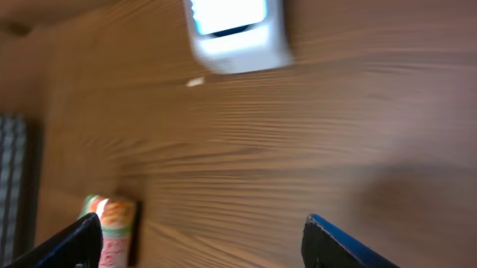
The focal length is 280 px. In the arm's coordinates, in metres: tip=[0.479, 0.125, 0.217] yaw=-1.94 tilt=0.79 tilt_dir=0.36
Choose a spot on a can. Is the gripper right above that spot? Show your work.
Can: pixel (114, 209)
Spot straight below the gripper: (323, 186)
Offset right in the image ≈ -0.266 m
Offset up in the image ≈ -0.043 m
Image right, in the arm's axes = (cos(yaw), sin(yaw)) = (cos(-1.94), sin(-1.94)) = (-0.361, -0.933)
Image up, in the arm's axes = (-sin(yaw), cos(yaw)) = (0.933, -0.361)
Move = offset right * image right + offset up * image up = -0.266 * (-0.361, -0.933) + (-0.043) * (0.933, -0.361) = (0.056, 0.264) m
Target = tip + move = (0.479, 0.125) + (0.056, 0.264) = (0.535, 0.389) m
Length of the move = sqrt(0.056^2 + 0.264^2) = 0.270 m
Lined up (within 0.02 m)? 0.270 >= 0.02, so no
